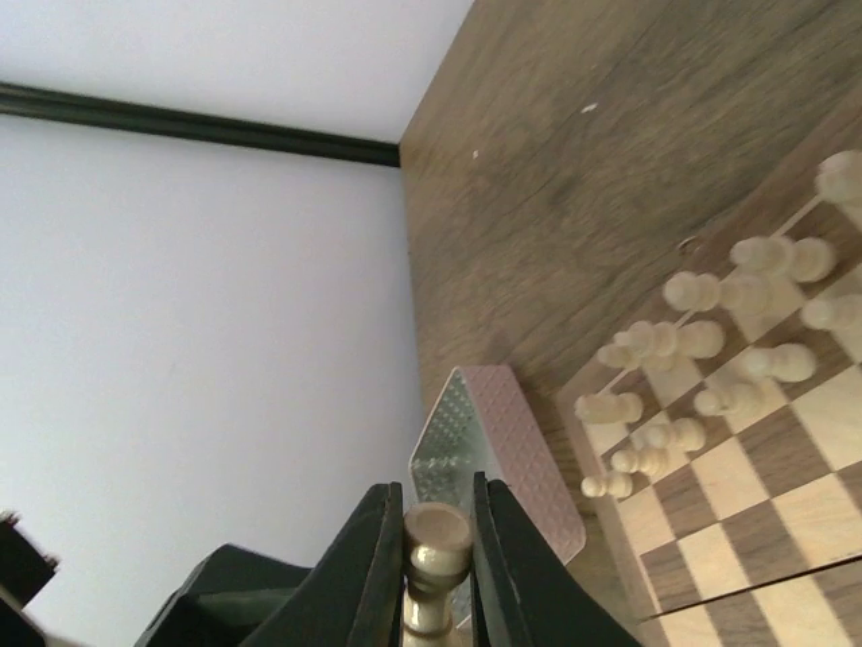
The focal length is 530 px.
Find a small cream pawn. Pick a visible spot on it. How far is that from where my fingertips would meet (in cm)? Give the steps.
Where the fingertips would meet: pixel (437, 513), depth: about 9.5 cm
Small cream pawn: pixel (687, 434), depth: about 25.4 cm
Forward = object depth - fingertip depth = 25.4 - 9.5 = 15.9 cm
Right of the fingertips: about 12.4 cm
Down from the fingertips: about 2.0 cm
Straight-line distance = sqrt(forward^2 + right^2 + down^2) = sqrt(15.9^2 + 12.4^2 + 2.0^2) = 20.3 cm
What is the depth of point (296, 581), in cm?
14.1
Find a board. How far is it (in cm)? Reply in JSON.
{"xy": [746, 512], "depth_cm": 23.4}
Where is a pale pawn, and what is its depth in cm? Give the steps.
Position in the image: (788, 363)
Edge pixels: (779, 347), (779, 380)
Size in the image = 380 - 347 = 33 px
True size: about 1.4 cm
Distance from the camera = focal length * true size / size in the image = 530 * 1.4 / 33 = 22.5 cm
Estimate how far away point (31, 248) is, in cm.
62.9
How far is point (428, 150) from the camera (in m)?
0.674
